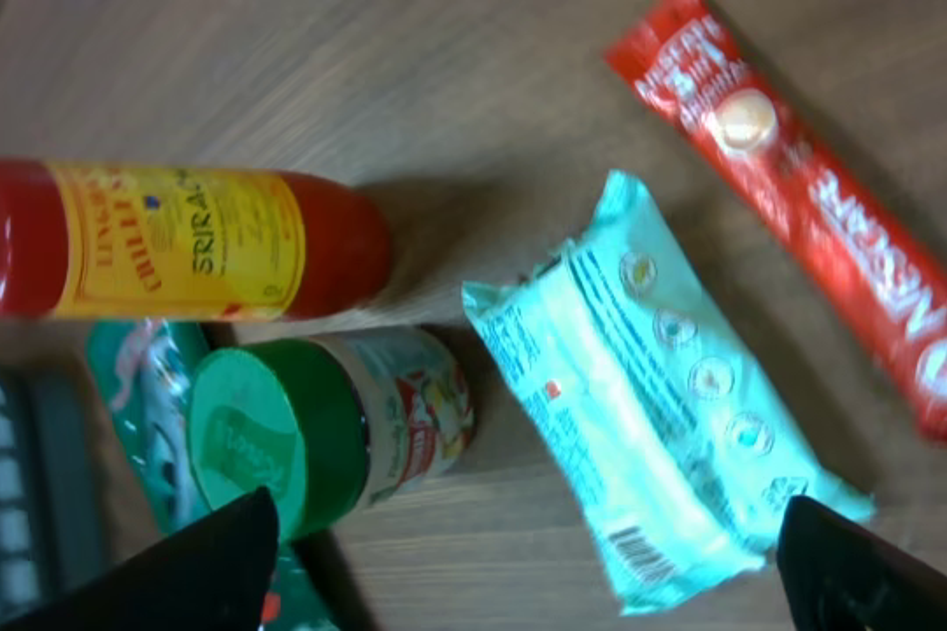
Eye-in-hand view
If you sort the green packet @ x=632, y=374 and the green-lidded jar by negative x ascending, which is at index 0, the green-lidded jar or the green packet @ x=632, y=374?
=> the green packet
Which direction, right or left, should a viewer glance to move from the barcode over to the green-lidded jar in this picture?
=> left
If a curtain were drawn across the photo starting from the right edge, would the barcode be hidden before the centre is?
=> yes
If this photo were printed on thin paper and viewed from the back against a light, which side would the green packet @ x=632, y=374 be on, left or right?
=> left
